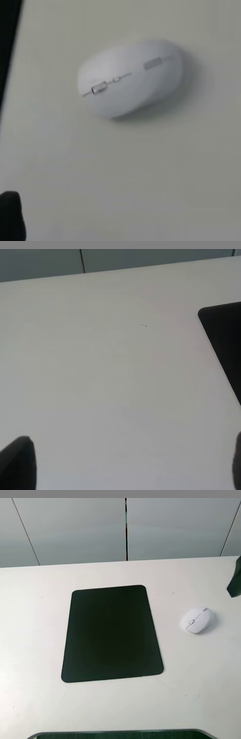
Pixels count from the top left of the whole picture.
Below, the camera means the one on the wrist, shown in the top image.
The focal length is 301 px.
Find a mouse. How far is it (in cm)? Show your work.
Location: (130, 78)
Endpoints: (81, 95), (181, 55)
Size in pixels = √((181 − 81)² + (95 − 55)²) = 108 px
Actual size ≈ 10.5 cm
Distance = focal length × actual size / size in pixels = 301 × 10.5 / 108 = 29.3 cm
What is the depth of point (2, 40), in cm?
30.8
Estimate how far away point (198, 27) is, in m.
0.305
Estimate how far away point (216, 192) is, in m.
0.308
